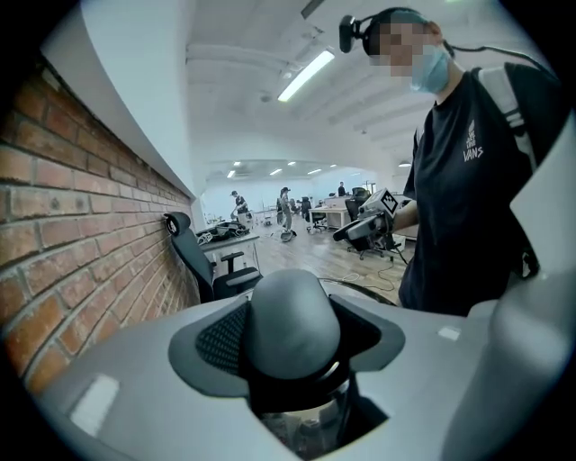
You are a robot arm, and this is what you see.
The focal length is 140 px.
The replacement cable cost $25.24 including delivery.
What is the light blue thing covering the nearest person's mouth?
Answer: A face mask
Report the depth value at pixel (x=281, y=148). Report lengths in m.
Answer: 2.85 metres.
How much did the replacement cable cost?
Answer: The replacement cable cost $25.24.
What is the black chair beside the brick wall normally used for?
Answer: Sitting on
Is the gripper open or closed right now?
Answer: It's hard to tell from this view whether the gripper is open or closed.
Could you figure out which of the spot located at (x=292, y=323) and pixel (x=208, y=151) is farther away?
Answer: It would be pixel (x=208, y=151).
